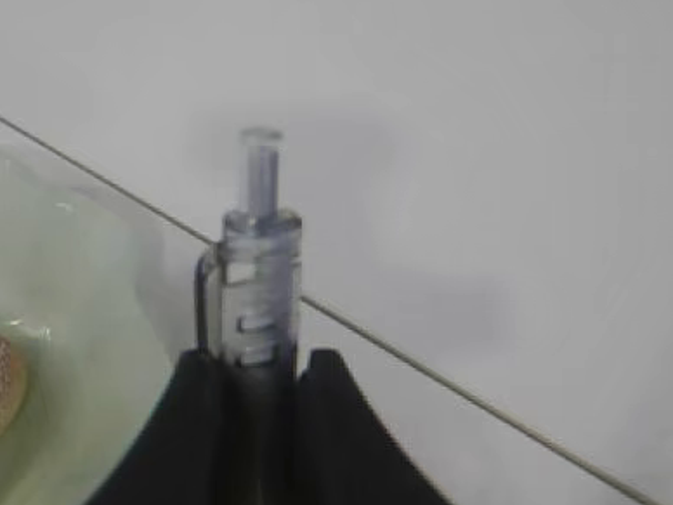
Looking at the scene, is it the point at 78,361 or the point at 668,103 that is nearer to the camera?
the point at 78,361

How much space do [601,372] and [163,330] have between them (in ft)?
0.611

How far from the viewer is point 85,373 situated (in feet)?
1.135

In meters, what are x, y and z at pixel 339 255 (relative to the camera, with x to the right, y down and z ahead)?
(0.001, 0.002, 0.396)

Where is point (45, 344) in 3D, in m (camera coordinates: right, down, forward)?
(-0.123, 0.039, 0.356)

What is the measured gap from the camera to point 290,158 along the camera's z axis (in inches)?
16.67

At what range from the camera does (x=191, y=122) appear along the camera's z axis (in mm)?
433

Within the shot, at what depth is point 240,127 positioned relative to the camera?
1.413 feet

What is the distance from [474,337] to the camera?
37.8 centimetres

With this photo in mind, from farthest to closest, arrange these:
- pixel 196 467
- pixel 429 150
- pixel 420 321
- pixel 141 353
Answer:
1. pixel 429 150
2. pixel 420 321
3. pixel 141 353
4. pixel 196 467

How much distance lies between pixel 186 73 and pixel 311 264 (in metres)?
0.136

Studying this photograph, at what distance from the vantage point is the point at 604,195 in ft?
1.378

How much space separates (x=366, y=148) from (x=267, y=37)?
94 millimetres

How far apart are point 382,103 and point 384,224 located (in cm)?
7.5

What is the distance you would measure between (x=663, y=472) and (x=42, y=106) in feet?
1.096

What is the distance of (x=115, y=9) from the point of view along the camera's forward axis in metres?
0.473

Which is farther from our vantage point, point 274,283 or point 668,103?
point 668,103

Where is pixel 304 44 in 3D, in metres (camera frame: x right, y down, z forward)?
(-0.018, -0.115, 0.464)

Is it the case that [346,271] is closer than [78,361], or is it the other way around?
[78,361]

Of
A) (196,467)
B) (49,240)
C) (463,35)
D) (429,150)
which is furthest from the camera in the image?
(463,35)

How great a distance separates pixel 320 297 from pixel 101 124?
15.1cm

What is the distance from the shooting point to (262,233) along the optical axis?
107 mm

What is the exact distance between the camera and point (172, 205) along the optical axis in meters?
0.406
